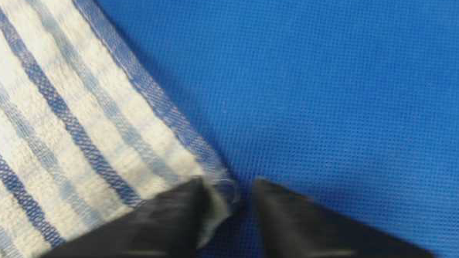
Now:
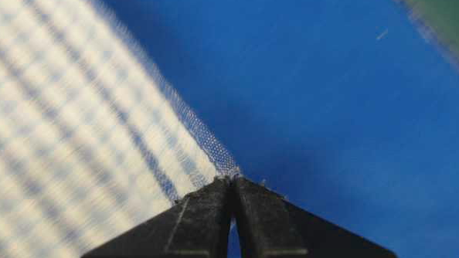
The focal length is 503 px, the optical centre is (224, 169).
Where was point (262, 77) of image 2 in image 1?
[234, 29]
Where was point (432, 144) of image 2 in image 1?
[449, 116]
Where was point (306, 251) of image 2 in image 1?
on the gripper
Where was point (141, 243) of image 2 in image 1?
on the gripper
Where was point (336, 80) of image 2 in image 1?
[329, 33]
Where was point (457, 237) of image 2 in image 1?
out of view
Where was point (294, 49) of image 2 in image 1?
out of view
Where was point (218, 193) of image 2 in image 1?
on the gripper
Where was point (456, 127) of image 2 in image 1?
out of view
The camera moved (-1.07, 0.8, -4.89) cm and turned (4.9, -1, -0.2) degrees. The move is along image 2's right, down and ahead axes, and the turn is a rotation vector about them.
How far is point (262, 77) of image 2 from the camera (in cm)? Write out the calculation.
Match in image 1: (234, 29)
Lens distortion: small
Without the rotation = (234, 29) rotated by (-4.9, 1, 0.2) degrees = (243, 74)
Parallax in x = 243 − 262 = -19 px
Pixels from centre = 243 − 224 = 19 px
Depth = (focal length × move right − pixels from centre × move ahead) / parallax = (503 × (-1.07) − 19 × (-4.89)) / (-19) = (-538.21 − (-92.91)) / (-19) = -445.3 / (-19) = 23.4 cm
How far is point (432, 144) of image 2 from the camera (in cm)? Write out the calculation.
Match in image 1: (449, 116)
Lens distortion: small
Without the rotation = (449, 116) rotated by (-4.9, 1, 0.2) degrees = (459, 160)
Parallax in x = 459 − 432 = 27 px
Pixels from centre = 459 − 224 = 235 px
Depth = (focal length × move right − pixels from centre × move ahead) / parallax = (503 × (-1.07) − 235 × (-4.89)) / 27 = (-538.21 − (-1149.15)) / 27 = 610.94 / 27 = 22.6 cm
